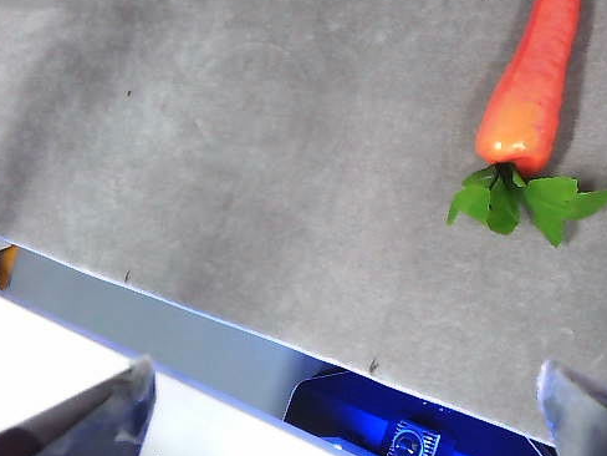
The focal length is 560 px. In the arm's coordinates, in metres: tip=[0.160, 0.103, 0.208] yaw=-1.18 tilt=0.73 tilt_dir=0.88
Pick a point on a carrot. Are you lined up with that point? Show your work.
Carrot: pixel (528, 85)
Where the gripper would land if lowered straight down: (487, 401)
Offset right in the picture ≈ 0.036 m
Offset up in the picture ≈ 0.166 m
Picture right, in the arm's axes = (cos(yaw), sin(yaw)) = (cos(-1.18), sin(-1.18)) = (0.381, -0.925)
Picture up, in the arm's axes = (-sin(yaw), cos(yaw)) = (0.925, 0.381)
Move = offset right × picture right + offset up × picture up = 0.036 × (0.381, -0.925) + 0.166 × (0.925, 0.381) = (0.167, 0.030) m
Goal = tip + move = (0.160, 0.103) + (0.167, 0.030) = (0.327, 0.133) m
Distance to move = √(0.167² + 0.030²) = 0.170 m
Lined up (within 0.02 m)? 0.170 ≥ 0.02, so no
